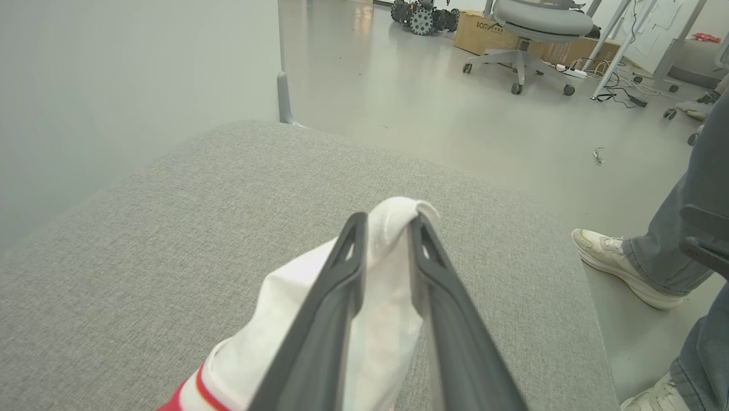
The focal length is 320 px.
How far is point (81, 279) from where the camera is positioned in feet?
0.75

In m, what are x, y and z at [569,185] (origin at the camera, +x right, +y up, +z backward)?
(0.827, 0.080, -1.230)

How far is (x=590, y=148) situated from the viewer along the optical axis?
150.1 centimetres

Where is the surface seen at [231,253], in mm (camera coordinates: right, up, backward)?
(-110, -39, -264)

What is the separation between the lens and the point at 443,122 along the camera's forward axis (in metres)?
1.54

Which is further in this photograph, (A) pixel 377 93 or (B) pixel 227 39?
(A) pixel 377 93

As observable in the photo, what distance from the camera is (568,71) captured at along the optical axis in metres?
2.27

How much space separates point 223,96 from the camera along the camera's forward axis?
0.80 meters

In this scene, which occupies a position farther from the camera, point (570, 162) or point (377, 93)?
point (377, 93)

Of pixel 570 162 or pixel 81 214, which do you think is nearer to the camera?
pixel 81 214

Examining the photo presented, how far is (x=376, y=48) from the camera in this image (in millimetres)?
2376

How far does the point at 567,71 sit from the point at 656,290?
2060mm

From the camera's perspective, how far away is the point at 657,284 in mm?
787

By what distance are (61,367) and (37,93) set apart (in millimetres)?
479

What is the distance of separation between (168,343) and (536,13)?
2149 millimetres

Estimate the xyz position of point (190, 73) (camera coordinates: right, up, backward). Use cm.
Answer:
(-37.6, 28.6, -68.8)

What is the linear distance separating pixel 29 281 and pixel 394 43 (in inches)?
107.01

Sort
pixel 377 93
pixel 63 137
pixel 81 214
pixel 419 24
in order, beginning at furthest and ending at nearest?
pixel 419 24 → pixel 377 93 → pixel 63 137 → pixel 81 214

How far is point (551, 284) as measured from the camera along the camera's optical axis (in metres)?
0.30

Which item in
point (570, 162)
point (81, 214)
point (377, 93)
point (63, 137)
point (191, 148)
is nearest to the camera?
point (81, 214)

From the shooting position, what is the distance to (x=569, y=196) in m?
1.18

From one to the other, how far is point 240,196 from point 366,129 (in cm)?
111.7

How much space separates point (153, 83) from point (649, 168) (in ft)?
6.39
